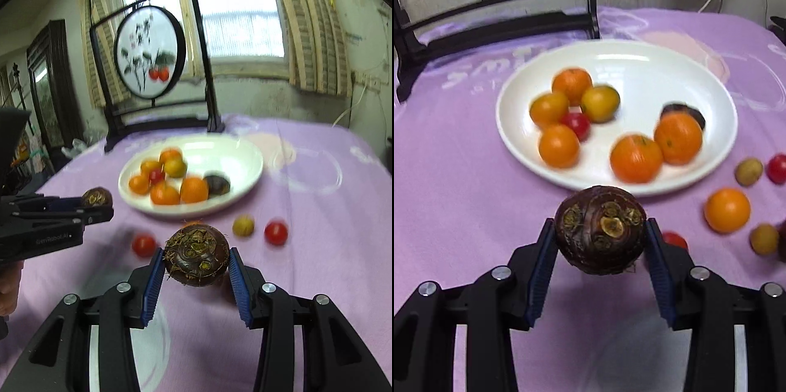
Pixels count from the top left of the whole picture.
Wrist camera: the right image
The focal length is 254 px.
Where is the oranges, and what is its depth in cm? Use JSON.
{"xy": [635, 158], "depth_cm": 19.3}
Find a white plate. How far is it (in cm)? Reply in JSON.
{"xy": [721, 98], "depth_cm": 26.0}
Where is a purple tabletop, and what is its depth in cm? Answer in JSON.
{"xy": [417, 189], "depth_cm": 21.5}
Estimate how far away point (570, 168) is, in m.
0.22
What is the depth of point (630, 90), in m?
0.30
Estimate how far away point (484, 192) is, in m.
0.22
